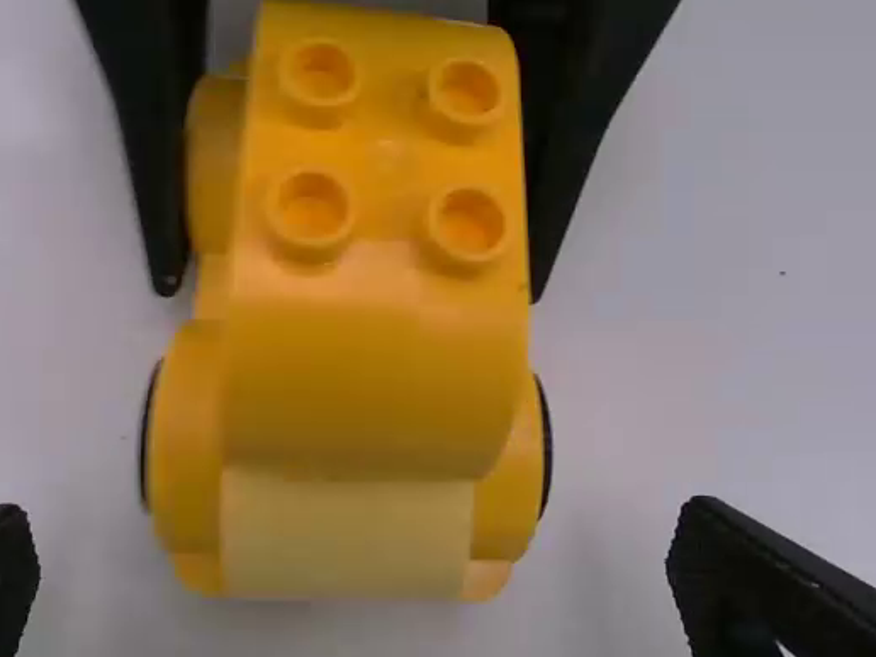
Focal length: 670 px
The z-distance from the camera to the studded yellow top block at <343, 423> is 7.2cm.
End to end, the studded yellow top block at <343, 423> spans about 7.5cm.
